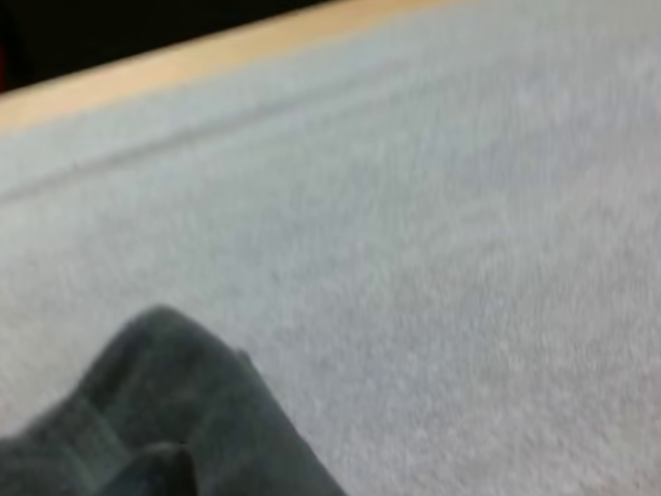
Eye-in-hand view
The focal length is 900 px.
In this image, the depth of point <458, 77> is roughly 0.46m.
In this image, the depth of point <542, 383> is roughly 0.32m.
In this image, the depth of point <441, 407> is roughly 0.32m.
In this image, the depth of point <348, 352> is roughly 0.35m.
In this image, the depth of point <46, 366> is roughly 0.37m.
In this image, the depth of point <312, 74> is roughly 0.48m.
